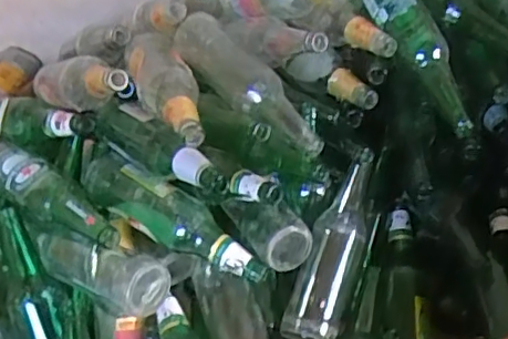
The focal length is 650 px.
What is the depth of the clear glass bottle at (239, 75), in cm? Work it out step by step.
Edges: (179, 24), (321, 150)
Actual size ≈ 23.9 cm
Size in the image = √((321 - 179)² + (150 - 24)²) = 190 px
Depth = focal length · actual size / size in the image = 650 · 23.9 / 190 = 81.8 cm
